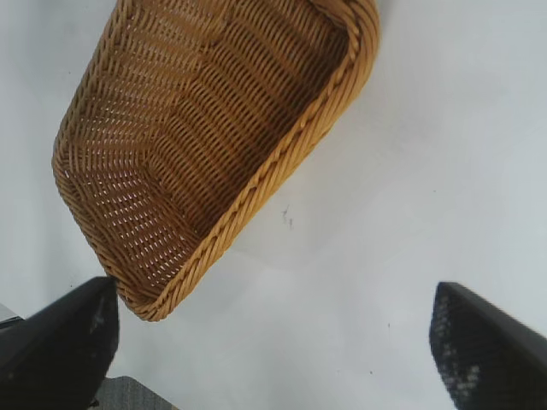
1. What's the camera depth reading for the spot at (153, 370) (millimetres)? Use a full sentence.
The scene depth at the spot at (153, 370) is 464 mm.
2. Camera-wise, the spot at (238, 333) or the spot at (385, 85), which is closer? Use a full sentence.
Comparing the spot at (238, 333) and the spot at (385, 85), the smaller distance from the camera belongs to the spot at (385, 85).
3. Kindly provide the distance between the spot at (272, 274) and the spot at (153, 370). Report lengths in millimetres. Use a full sentence.
The vector from the spot at (272, 274) to the spot at (153, 370) has a length of 197 mm.
4. So how far away from us is the spot at (283, 213) in this picture (millimetres)? Use a full sentence.
The spot at (283, 213) appears at a camera distance of 357 mm.
